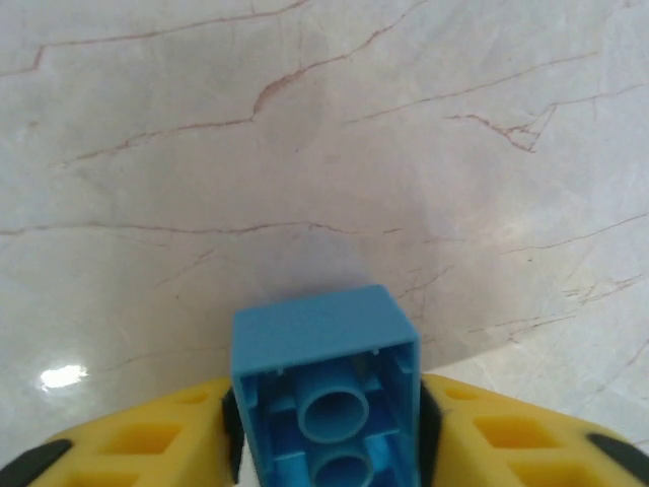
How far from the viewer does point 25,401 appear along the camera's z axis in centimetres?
8.4

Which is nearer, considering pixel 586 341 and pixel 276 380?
pixel 276 380

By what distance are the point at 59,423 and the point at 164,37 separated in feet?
0.275

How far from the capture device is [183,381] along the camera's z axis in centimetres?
9.0

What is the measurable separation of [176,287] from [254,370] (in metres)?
0.027

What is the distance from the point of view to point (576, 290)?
10.0cm

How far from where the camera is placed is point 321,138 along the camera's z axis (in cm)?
7.5

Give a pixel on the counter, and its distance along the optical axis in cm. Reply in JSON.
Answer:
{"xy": [304, 152], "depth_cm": 7.6}

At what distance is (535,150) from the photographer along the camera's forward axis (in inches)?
3.32

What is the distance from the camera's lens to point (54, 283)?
0.076 m

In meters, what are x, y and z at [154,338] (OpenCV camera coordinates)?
(-0.035, 0.020, 0.084)

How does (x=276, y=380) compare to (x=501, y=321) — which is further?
(x=501, y=321)

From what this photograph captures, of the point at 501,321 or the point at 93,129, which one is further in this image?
the point at 501,321

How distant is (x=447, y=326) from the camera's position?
9.7cm

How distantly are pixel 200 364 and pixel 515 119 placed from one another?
85mm

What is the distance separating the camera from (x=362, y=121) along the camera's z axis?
0.248 ft

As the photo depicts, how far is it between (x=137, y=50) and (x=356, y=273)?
0.058m

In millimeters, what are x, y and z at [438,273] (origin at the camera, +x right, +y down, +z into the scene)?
(27, 6, 91)
